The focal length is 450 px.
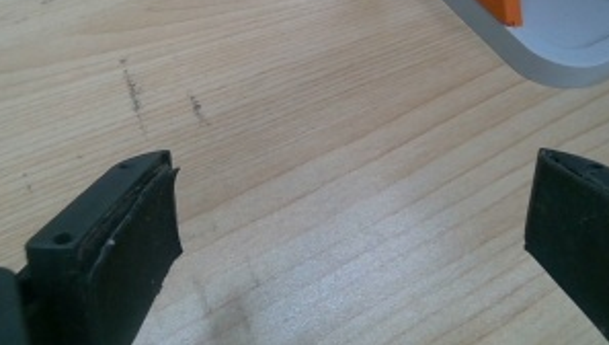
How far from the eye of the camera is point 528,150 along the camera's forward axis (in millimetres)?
157

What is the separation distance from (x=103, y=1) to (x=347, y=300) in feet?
0.558

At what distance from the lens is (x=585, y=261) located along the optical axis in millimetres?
81

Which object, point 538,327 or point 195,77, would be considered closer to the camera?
point 538,327

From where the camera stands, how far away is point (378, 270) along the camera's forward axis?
137mm

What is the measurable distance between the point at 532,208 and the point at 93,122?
0.149m

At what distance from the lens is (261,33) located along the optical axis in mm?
187

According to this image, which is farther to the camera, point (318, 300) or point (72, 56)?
point (72, 56)

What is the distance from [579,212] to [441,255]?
61 millimetres

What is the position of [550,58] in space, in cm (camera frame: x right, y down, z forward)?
(9.1, -4.2, 16.2)

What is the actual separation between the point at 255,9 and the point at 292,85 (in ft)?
0.155

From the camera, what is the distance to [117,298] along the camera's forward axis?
7.3 centimetres

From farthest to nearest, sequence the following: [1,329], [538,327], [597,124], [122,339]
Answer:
[597,124] > [538,327] > [122,339] > [1,329]

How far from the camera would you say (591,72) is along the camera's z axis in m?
0.164

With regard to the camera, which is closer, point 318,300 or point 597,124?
point 318,300

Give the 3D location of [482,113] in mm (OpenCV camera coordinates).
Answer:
(66, -22, 164)

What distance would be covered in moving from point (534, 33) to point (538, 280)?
0.306 ft

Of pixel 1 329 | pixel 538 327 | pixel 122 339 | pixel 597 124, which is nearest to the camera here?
pixel 1 329

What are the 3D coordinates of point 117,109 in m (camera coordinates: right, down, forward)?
(-0.071, -0.024, 0.169)

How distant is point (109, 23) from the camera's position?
19.2 centimetres

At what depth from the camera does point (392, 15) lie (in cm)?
19.1

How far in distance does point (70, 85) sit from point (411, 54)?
13.8 cm

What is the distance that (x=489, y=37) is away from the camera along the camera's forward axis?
0.586ft
